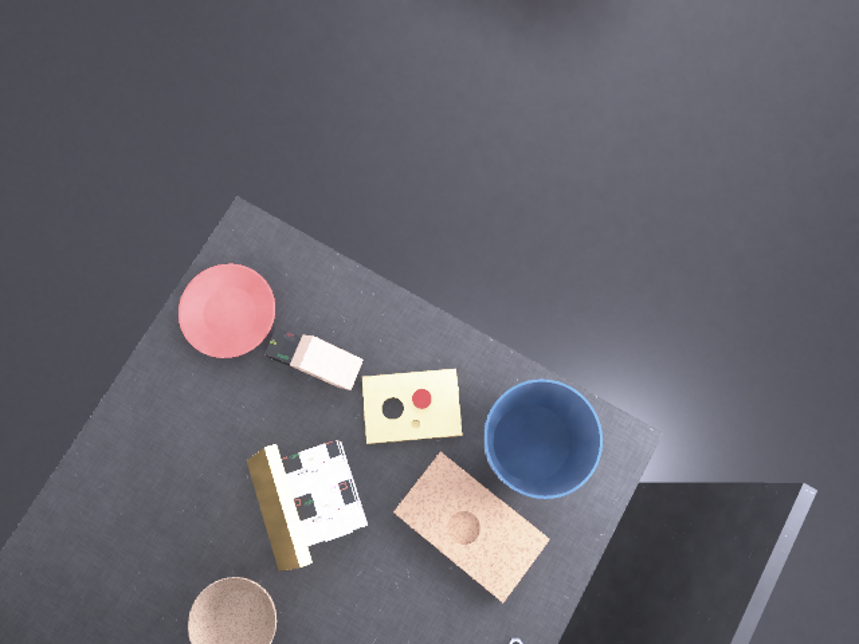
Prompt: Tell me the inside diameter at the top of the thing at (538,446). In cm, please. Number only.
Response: 15

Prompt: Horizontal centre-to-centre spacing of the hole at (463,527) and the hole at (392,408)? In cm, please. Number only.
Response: 20

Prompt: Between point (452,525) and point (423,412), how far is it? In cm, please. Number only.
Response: 17

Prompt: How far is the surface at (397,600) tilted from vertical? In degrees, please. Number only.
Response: 90

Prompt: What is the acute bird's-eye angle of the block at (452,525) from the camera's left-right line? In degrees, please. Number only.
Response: 38

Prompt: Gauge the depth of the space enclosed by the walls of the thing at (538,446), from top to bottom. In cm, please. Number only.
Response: 11

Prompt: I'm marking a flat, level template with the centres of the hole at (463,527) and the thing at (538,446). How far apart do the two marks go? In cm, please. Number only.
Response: 16

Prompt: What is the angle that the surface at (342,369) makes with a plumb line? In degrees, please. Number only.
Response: 56

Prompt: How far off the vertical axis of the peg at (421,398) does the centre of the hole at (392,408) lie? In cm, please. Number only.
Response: 5

